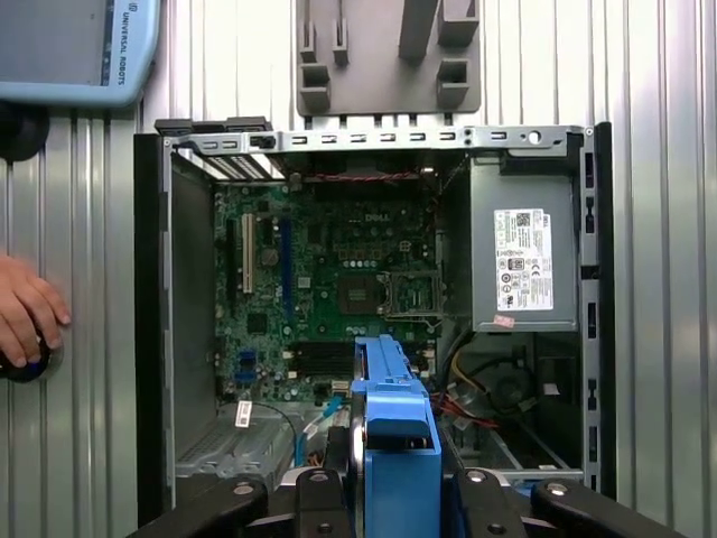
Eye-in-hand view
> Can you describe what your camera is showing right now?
I'm looking down into an open desktop computer case on a ridged metal surface, with my gripper holding a blue plastic part over it and a person's hand at the left.
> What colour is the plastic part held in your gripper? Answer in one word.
Blue
> Can you tell how far the motherboard located at (325, 279) is from the camera? A rough figure will do. Don't use digits.
Forty-eight centimetres.
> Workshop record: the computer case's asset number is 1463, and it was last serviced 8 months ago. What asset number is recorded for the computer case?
Asset number 1463
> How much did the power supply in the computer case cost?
I can't tell its price from the picture.
